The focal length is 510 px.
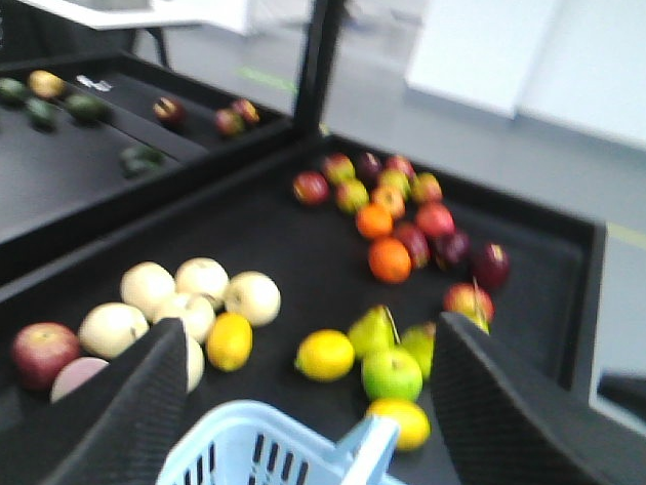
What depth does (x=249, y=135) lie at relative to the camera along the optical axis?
1.237 meters

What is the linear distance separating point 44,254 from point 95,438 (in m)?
0.826

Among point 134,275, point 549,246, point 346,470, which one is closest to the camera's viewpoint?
point 346,470

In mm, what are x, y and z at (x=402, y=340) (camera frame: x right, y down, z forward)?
(121, 151, 786)

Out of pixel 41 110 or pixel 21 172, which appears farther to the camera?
pixel 41 110

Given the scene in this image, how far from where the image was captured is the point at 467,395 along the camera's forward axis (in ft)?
0.356

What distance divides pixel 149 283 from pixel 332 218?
1.699 ft

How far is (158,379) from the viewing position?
105 mm

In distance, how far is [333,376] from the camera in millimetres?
720

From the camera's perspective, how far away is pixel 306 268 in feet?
3.246

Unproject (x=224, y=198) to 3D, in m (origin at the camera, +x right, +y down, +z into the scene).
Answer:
(-0.201, -0.089, 1.025)

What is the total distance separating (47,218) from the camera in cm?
78.7

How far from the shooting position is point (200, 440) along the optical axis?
0.459m

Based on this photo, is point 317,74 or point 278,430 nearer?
point 278,430

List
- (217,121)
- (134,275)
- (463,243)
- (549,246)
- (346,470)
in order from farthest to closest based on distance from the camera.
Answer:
1. (217,121)
2. (549,246)
3. (463,243)
4. (134,275)
5. (346,470)

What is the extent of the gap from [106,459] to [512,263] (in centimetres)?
114.0

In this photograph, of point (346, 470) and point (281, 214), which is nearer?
point (346, 470)

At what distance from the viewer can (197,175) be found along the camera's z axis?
106.6cm

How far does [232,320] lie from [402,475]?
30.2 cm

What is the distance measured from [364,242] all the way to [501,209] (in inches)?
15.58

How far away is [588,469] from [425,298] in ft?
2.997

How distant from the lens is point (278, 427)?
0.485 metres

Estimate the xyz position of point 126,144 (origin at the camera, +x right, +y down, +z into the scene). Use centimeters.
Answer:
(-51.0, -25.5, 130.5)
